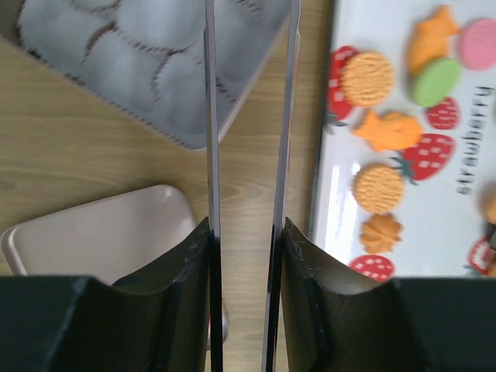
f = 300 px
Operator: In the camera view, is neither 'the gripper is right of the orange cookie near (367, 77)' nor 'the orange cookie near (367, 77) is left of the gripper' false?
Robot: no
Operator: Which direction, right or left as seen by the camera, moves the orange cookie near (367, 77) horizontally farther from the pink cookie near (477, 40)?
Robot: left
